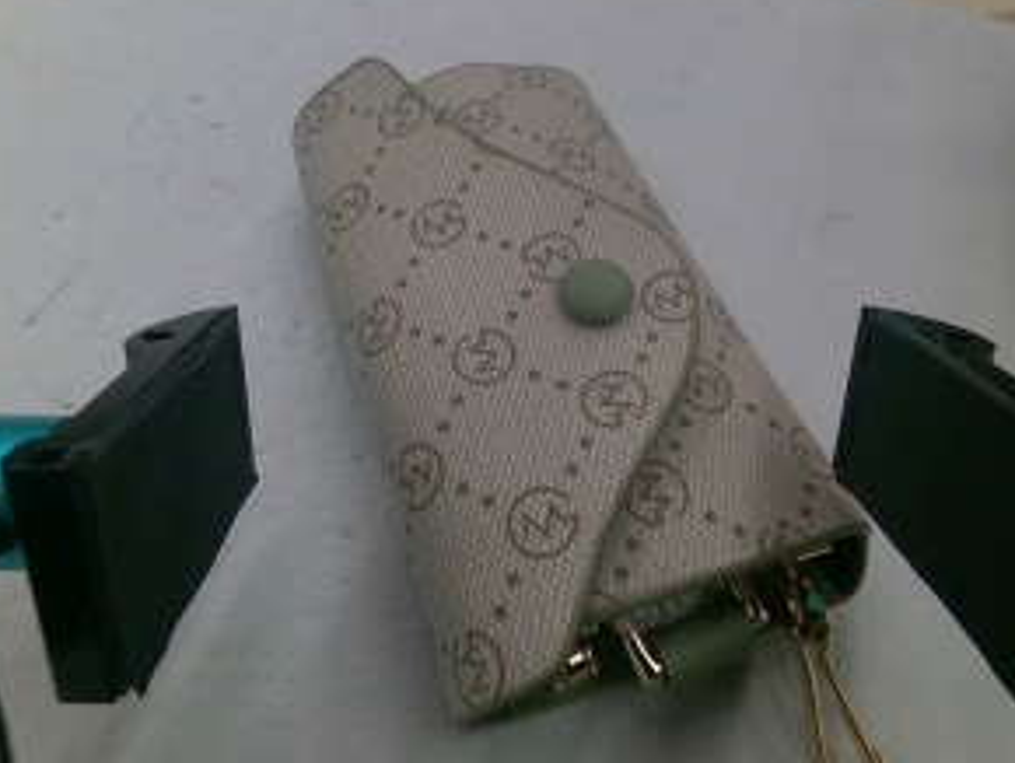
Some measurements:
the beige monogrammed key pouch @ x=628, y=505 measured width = 5.5 centimeters
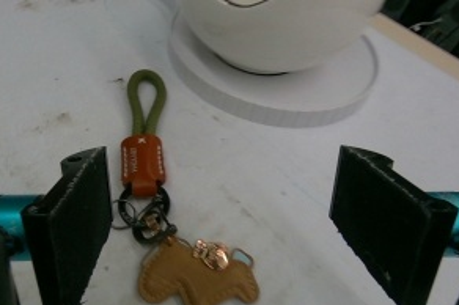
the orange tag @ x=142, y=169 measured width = 2.2 centimeters
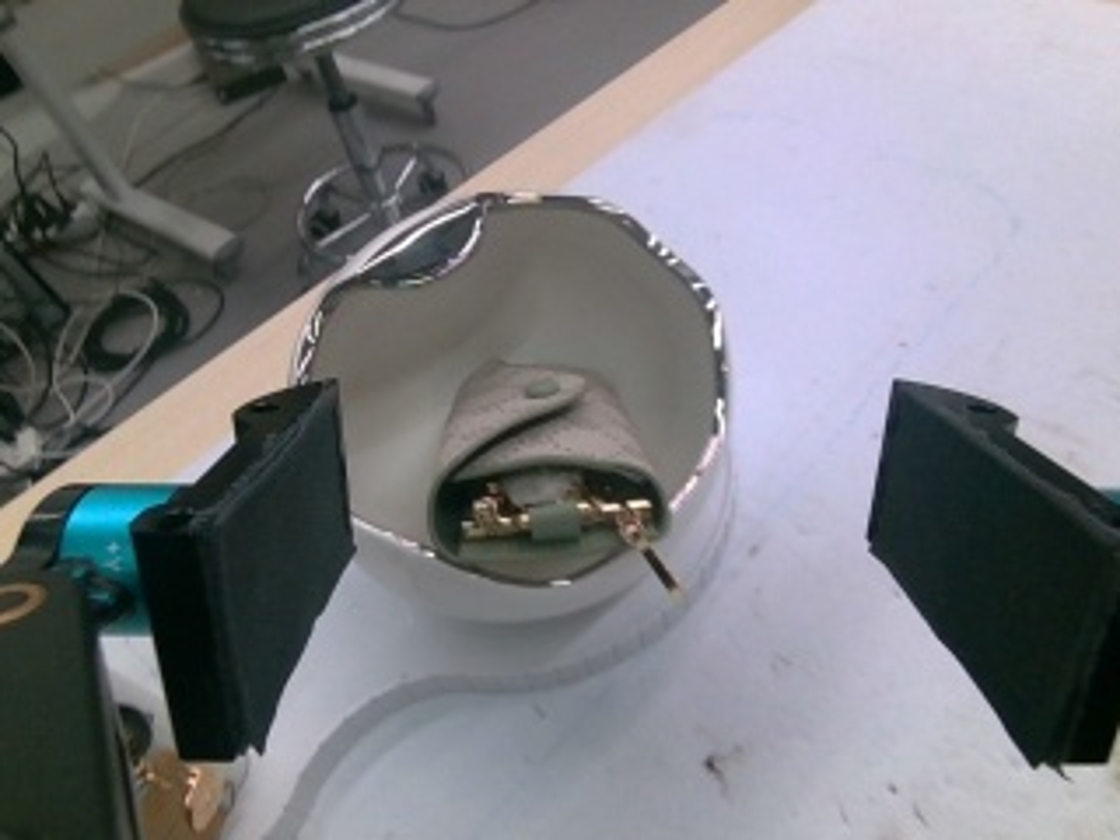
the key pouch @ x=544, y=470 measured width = 5.4 centimeters
